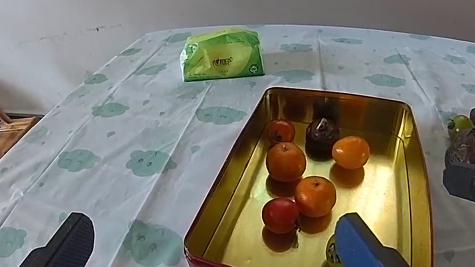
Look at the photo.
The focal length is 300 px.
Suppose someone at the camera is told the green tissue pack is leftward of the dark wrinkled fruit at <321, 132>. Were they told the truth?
Yes.
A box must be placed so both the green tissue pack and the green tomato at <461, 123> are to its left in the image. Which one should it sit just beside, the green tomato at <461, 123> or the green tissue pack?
The green tomato.
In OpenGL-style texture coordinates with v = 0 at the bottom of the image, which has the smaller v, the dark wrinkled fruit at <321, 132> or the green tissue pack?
The dark wrinkled fruit.
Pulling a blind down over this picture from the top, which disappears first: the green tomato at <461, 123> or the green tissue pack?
The green tissue pack.
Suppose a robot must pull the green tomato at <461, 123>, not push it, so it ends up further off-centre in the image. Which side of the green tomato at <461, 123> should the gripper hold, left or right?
Right.
